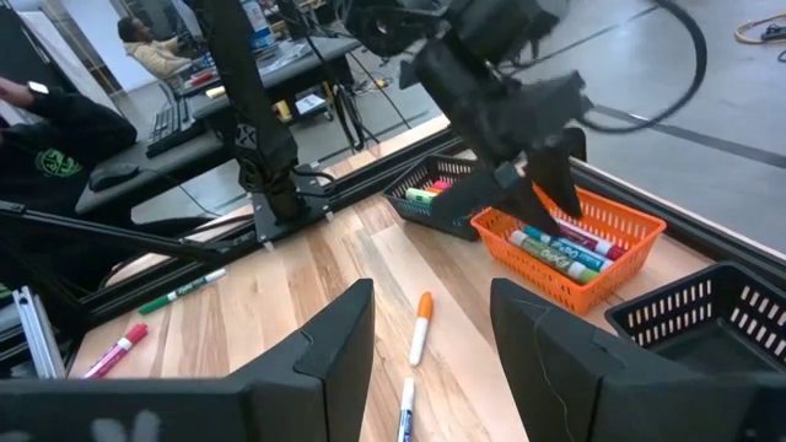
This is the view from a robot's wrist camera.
The gripper must shift which way to line up with the orange basket at x=618, y=222, left or right? Answer in a sentence.
Relative to my fingers, the orange basket at x=618, y=222 is on my right.

Is the small black slotted plastic basket at x=708, y=321 to the gripper's left or to its right? Answer in a sentence.
To grasp the small black slotted plastic basket at x=708, y=321, the jaws have to slide right.

What's the distance from my viewpoint to the small black slotted plastic basket at x=708, y=321 (cm)? Answer in a sentence.
The z-distance from the camera to the small black slotted plastic basket at x=708, y=321 is 32.2 cm.

